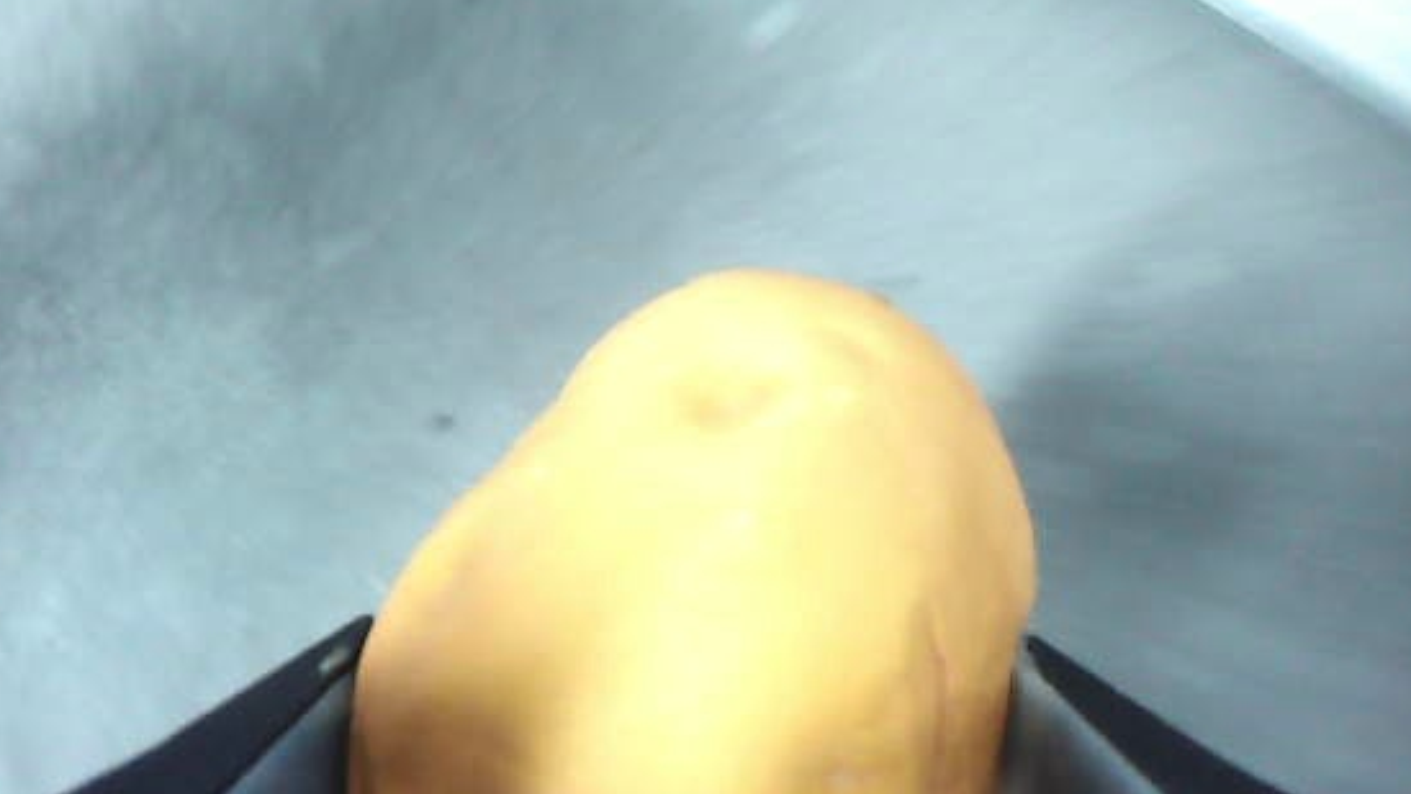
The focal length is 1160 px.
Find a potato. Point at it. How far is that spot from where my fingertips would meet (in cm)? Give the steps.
Where the fingertips would meet: at (677, 646), depth: about 13.4 cm
Potato: at (684, 682), depth: about 9.4 cm
Forward = object depth - fingertip depth = 9.4 - 13.4 = -4.0 cm
Right of the fingertips: about 0.1 cm
Down from the fingertips: about -0.5 cm
Straight-line distance = sqrt(forward^2 + right^2 + down^2) = sqrt((-4.0)^2 + 0.1^2 + (-0.5)^2) = 4.0 cm
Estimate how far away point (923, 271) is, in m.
0.296
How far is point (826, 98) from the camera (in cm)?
30.7
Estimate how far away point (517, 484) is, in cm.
11.4
